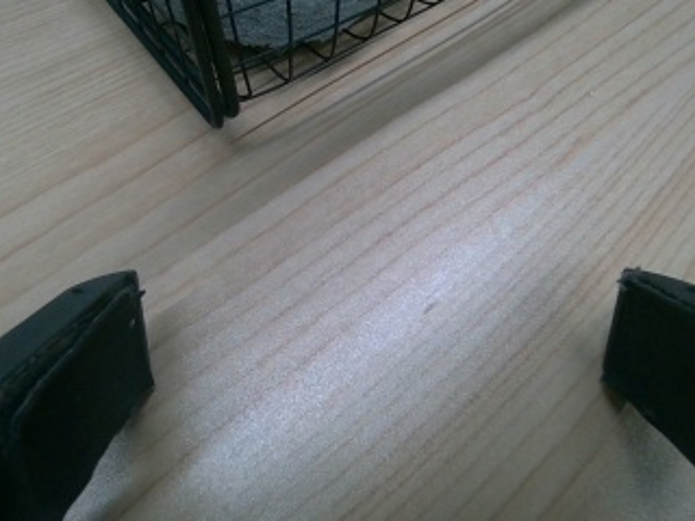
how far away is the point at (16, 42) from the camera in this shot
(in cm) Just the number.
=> 13.7
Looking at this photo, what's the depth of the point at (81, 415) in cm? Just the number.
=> 6.3
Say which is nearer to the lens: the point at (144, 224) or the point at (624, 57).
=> point at (144, 224)
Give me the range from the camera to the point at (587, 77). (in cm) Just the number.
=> 13.7
